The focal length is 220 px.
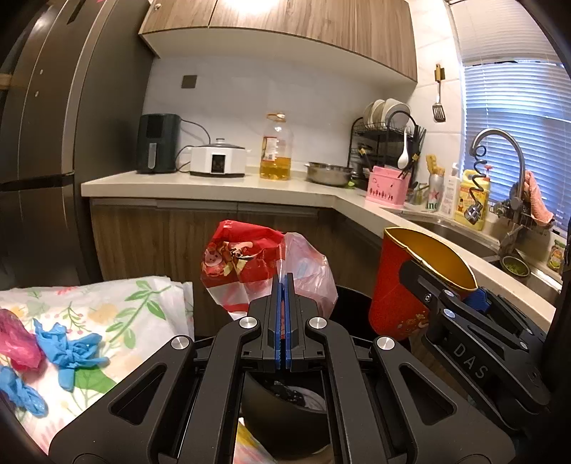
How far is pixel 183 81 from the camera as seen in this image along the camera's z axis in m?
0.971

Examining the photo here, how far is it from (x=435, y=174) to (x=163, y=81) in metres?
1.555

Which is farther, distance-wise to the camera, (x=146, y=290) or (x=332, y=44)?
(x=332, y=44)

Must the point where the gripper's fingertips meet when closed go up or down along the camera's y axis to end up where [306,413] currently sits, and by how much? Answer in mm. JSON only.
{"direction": "down", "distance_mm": 119}

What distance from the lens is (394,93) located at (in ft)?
3.638

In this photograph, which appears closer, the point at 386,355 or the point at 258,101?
the point at 386,355

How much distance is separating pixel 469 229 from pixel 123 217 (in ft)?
4.236

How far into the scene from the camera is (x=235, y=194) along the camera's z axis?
2.282 ft

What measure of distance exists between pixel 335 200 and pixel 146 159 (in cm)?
84.7

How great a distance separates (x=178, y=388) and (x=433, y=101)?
52.73 inches

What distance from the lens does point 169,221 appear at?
0.689m

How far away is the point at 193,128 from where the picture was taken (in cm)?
106.7

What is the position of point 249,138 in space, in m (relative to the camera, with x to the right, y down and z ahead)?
(-0.193, -0.512, 1.166)

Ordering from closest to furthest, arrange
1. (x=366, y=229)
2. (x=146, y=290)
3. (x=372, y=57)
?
1. (x=146, y=290)
2. (x=366, y=229)
3. (x=372, y=57)

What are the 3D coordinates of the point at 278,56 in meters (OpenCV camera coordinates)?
(-0.026, -0.988, 0.969)

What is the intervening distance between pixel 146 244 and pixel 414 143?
1.334 meters

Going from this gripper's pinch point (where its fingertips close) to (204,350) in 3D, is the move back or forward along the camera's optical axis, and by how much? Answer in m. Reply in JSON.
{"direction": "back", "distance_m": 0.060}

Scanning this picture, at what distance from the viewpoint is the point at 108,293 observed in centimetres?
32.0

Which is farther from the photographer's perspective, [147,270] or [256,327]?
[147,270]

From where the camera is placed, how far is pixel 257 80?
1.065 meters

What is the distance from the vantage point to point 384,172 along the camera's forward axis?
0.726m

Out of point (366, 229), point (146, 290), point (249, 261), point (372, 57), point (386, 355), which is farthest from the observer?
point (372, 57)

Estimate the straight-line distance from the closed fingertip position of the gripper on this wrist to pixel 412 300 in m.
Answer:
0.098

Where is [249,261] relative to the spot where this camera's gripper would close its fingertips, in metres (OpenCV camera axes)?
(-0.021, -0.013, 0.008)

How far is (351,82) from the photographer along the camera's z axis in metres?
1.163

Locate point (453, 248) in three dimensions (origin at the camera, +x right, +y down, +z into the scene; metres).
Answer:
(0.330, 0.040, 0.326)

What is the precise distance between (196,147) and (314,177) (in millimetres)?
615
